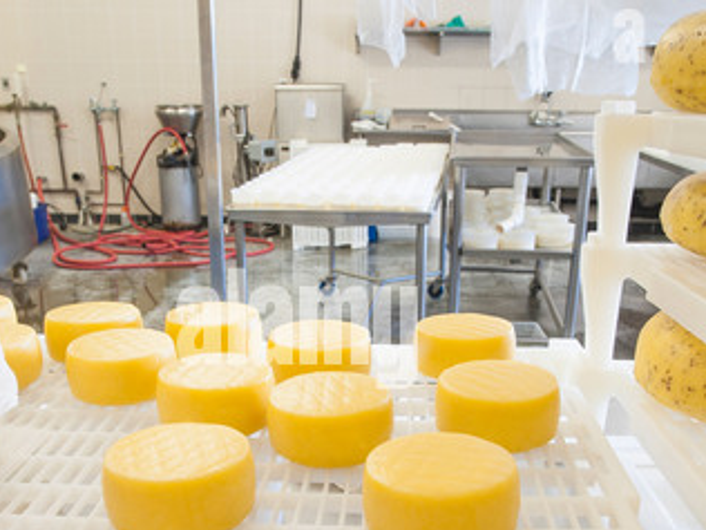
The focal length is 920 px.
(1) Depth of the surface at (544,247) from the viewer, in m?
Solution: 4.882
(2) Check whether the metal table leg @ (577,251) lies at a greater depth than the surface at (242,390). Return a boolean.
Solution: True
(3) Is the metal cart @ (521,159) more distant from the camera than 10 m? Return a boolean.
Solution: False
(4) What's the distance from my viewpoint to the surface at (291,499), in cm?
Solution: 207.2
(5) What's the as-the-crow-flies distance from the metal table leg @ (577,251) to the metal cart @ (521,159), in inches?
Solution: 21.5
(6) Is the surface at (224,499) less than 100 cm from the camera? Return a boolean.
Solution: False
